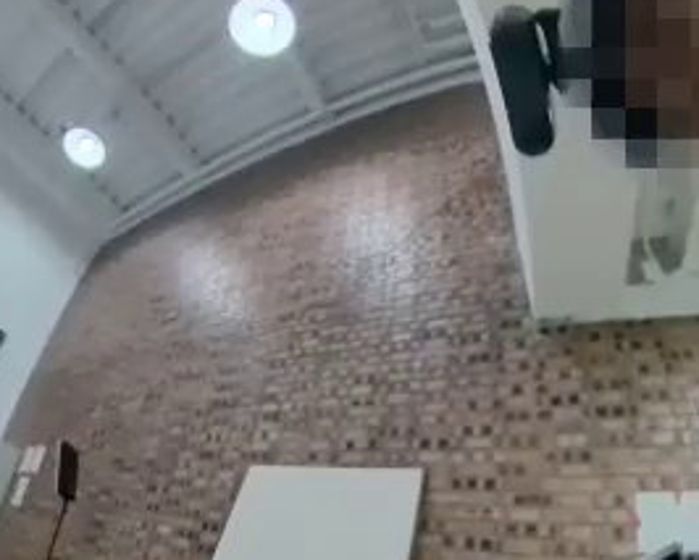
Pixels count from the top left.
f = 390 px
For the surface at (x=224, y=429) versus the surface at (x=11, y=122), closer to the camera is the surface at (x=224, y=429).
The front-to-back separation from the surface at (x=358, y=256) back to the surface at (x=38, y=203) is 1.83 m.
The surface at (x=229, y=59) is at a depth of 4.42 m.
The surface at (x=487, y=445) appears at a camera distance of 1.61 m.
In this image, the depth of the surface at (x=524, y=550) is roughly 1.26 m.
